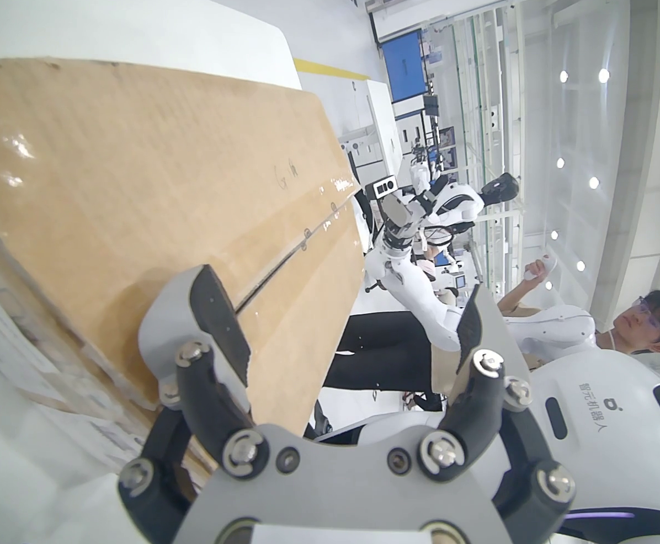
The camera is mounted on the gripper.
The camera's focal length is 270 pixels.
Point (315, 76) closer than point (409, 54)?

yes

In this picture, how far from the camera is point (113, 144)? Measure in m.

The range from the camera to point (113, 144) is 0.10 m.

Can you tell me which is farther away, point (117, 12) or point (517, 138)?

When point (117, 12) and point (517, 138) are compared by camera distance, the farther is point (517, 138).

